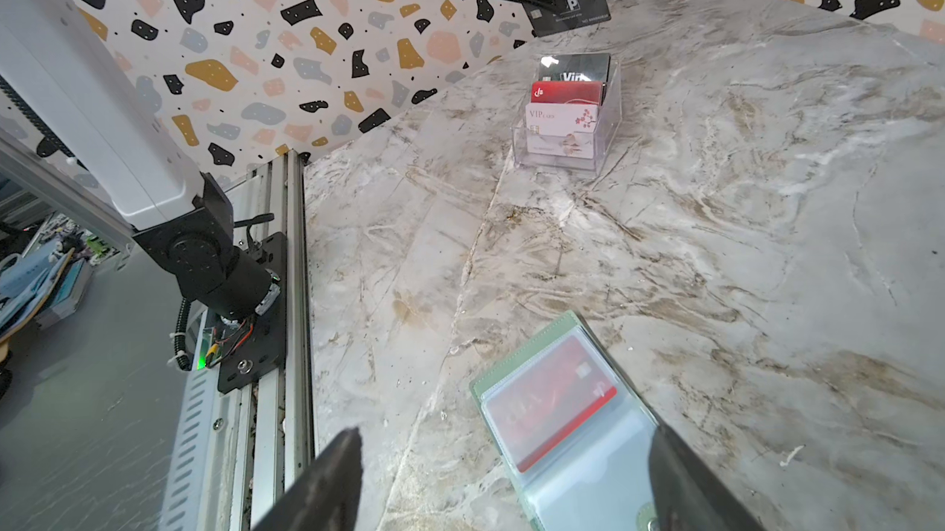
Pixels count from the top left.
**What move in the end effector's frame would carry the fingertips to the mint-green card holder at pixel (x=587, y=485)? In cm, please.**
5.5 cm right, 17.3 cm down and 9.7 cm forward.

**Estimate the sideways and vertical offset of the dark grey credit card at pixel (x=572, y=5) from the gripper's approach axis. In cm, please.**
7.2 cm right and 8.2 cm up.

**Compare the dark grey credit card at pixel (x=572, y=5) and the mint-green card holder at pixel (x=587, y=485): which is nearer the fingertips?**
The mint-green card holder.

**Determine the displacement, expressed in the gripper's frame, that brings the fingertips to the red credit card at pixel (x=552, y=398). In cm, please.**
3.7 cm right, 15.8 cm down and 14.8 cm forward.

